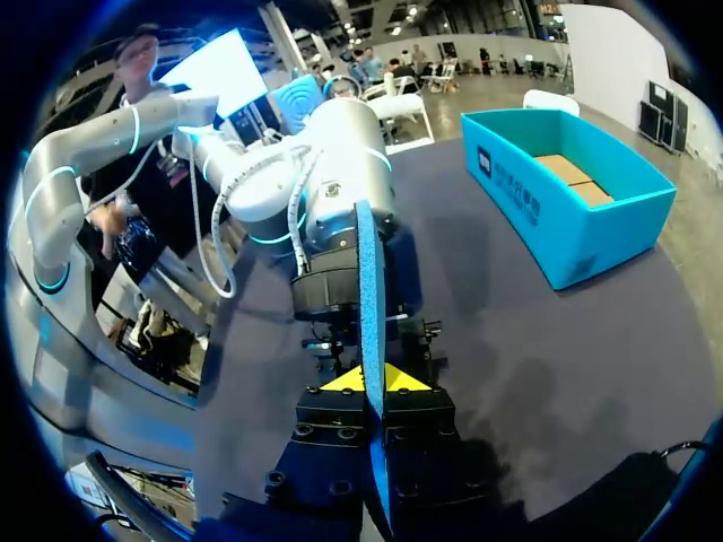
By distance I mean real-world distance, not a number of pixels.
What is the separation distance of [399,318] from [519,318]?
177 mm

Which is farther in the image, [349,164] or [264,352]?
[264,352]

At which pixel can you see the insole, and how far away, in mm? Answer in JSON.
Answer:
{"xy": [372, 283], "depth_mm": 101}

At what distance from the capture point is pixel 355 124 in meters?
0.23

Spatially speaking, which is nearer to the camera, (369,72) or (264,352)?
(264,352)

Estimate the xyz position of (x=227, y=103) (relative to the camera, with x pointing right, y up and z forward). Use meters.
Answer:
(-0.998, 1.164, 1.024)

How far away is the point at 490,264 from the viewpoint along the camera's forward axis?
325 mm

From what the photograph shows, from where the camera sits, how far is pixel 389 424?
0.248 feet

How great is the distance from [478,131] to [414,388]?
0.43m

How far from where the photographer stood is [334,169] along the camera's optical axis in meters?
0.21

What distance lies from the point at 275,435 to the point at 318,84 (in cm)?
327.6

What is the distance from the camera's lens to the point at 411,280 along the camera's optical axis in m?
0.35

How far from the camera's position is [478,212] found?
0.40m

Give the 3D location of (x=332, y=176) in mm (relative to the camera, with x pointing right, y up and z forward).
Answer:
(-42, 96, 209)

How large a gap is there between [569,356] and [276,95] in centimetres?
337.2

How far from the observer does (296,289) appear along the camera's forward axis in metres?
0.15

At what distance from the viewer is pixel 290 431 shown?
25.7 centimetres

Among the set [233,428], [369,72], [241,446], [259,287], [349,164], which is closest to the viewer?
[349,164]
